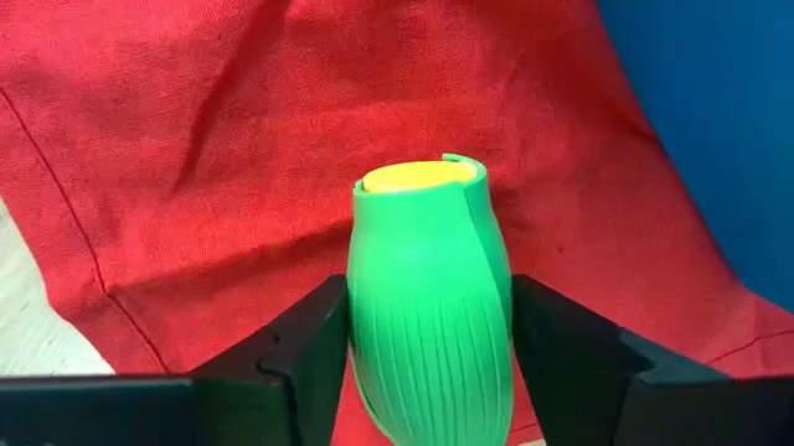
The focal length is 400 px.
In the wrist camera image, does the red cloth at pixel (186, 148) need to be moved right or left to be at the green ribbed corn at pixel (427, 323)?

right

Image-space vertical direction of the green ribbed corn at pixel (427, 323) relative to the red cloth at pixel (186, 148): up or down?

down

